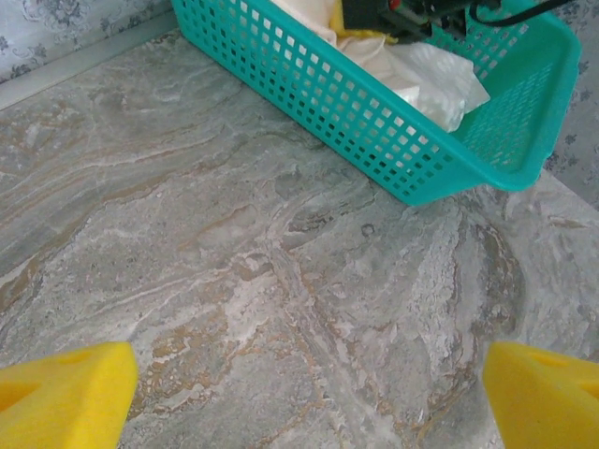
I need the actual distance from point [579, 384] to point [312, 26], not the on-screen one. roughly 30.4 cm
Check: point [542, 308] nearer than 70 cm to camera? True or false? true
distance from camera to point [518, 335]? roughly 31.1 cm
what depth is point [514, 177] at roughly 24.1 cm
